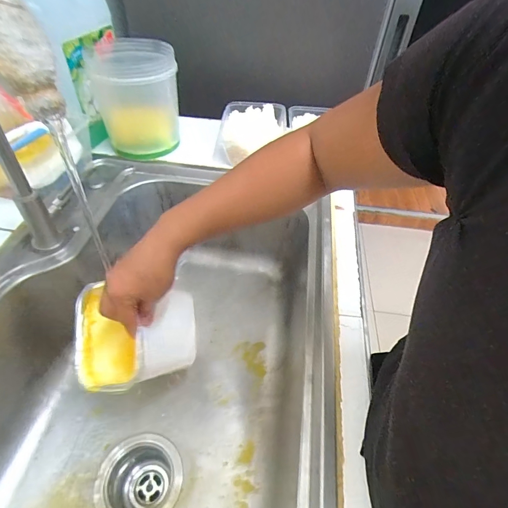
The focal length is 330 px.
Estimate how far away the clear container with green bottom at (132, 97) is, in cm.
59.1
